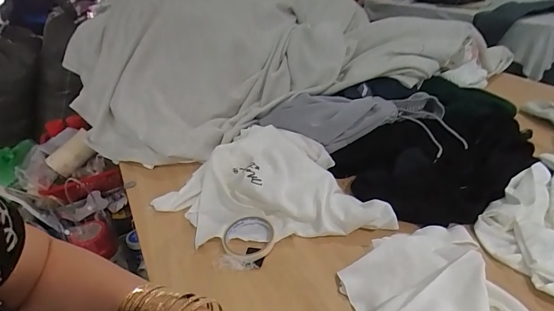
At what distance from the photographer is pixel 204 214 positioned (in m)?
0.616

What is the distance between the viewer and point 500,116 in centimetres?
67.7

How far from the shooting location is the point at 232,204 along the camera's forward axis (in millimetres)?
617

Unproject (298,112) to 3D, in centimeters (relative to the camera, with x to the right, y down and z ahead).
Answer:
(4.8, -9.4, 72.7)

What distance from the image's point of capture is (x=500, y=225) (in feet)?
1.740

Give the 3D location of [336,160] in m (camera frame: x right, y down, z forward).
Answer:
(0.122, 0.010, 0.685)

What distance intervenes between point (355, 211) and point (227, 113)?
43.8cm

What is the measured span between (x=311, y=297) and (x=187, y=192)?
1.037 ft

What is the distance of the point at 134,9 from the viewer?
92.9 centimetres

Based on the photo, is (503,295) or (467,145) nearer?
(503,295)

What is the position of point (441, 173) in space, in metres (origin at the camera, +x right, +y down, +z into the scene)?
(0.299, 0.034, 0.607)

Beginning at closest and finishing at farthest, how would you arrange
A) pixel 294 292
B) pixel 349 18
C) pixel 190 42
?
pixel 294 292 < pixel 190 42 < pixel 349 18

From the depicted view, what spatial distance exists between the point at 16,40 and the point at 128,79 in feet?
5.432

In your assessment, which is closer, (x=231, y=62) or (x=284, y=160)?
(x=284, y=160)

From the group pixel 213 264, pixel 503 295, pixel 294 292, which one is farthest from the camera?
pixel 213 264

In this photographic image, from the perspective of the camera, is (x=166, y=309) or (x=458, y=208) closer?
(x=166, y=309)

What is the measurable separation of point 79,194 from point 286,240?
89.0cm

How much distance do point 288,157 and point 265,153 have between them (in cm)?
4.6

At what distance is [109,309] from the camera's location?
28.7 cm

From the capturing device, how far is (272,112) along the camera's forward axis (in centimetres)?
76.2

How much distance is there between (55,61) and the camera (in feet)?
6.588

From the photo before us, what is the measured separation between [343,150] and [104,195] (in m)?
0.848

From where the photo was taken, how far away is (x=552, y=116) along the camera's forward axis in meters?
0.785
